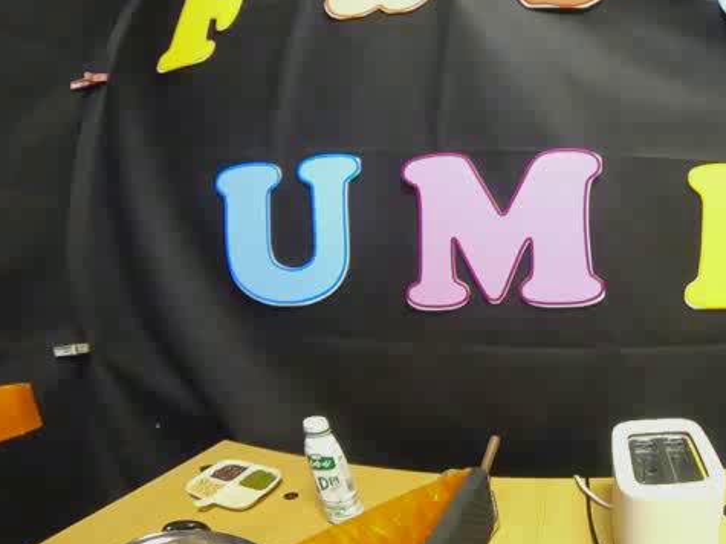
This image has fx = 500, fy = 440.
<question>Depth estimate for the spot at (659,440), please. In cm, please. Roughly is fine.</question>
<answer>About 52 cm.</answer>
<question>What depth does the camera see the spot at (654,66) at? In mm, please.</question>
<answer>Around 730 mm.</answer>
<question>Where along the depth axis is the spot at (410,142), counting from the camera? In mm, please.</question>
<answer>Looks like 915 mm.</answer>
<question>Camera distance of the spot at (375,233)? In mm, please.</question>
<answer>It's roughly 953 mm from the lens.</answer>
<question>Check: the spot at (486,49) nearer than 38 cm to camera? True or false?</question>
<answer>false</answer>
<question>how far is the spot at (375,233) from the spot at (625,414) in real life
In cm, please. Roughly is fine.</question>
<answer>~63 cm</answer>
